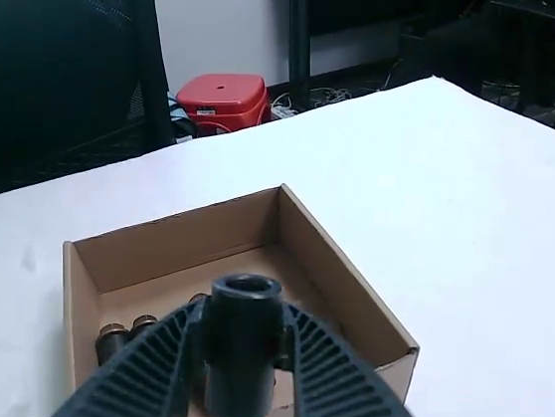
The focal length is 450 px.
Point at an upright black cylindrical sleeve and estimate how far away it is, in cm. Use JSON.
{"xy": [241, 359], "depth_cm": 12.2}
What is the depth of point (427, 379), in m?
0.24
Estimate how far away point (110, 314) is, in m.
0.29
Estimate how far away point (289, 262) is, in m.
0.32
